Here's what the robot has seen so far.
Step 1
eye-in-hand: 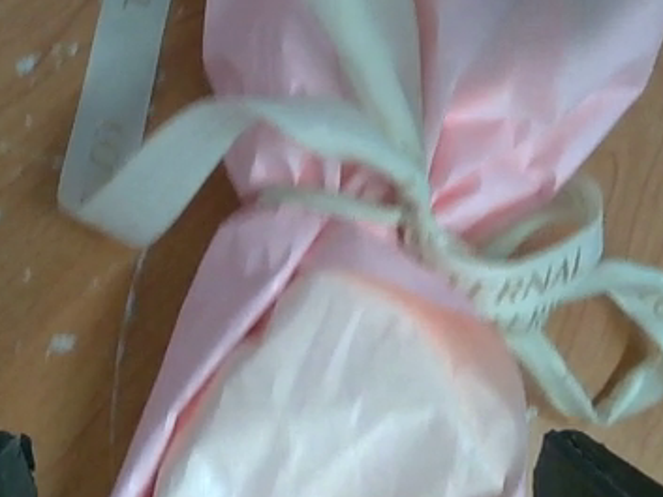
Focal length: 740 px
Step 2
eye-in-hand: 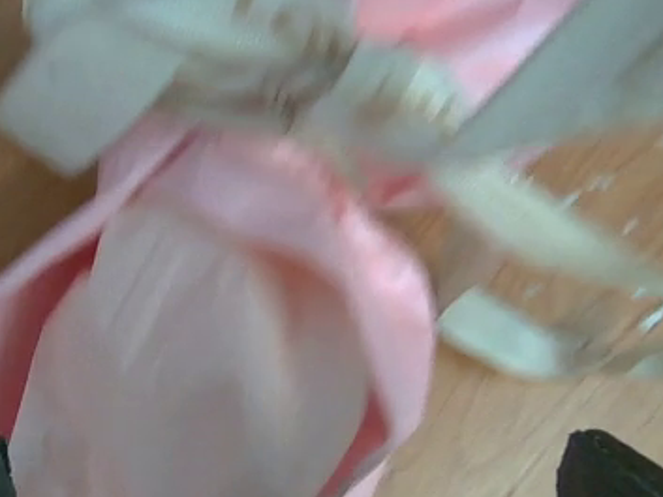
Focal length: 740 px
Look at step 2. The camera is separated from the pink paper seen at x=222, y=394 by 5 inches.
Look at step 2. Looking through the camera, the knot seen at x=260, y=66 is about 5 inches away.
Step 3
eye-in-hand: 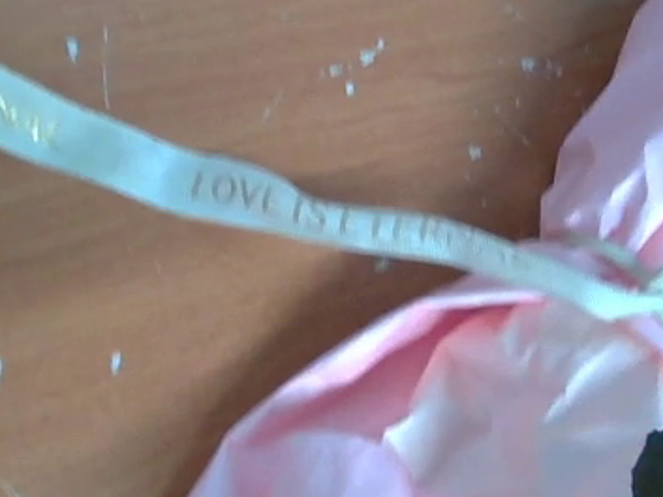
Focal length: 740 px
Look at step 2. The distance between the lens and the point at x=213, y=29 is 5 inches.
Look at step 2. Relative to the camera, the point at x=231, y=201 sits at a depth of 5 inches.
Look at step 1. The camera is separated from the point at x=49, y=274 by 9 inches.
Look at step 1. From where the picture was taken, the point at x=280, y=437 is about 7 inches away.
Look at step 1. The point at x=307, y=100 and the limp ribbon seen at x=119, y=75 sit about 4 inches from each other.
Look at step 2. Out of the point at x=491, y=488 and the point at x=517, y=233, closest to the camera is the point at x=517, y=233.
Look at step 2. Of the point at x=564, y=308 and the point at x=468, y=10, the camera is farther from the point at x=564, y=308.
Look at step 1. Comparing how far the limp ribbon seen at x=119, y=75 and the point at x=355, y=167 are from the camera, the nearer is the point at x=355, y=167.
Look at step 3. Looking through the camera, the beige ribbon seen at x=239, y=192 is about 10 inches away.
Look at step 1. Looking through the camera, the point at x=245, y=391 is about 7 inches away.
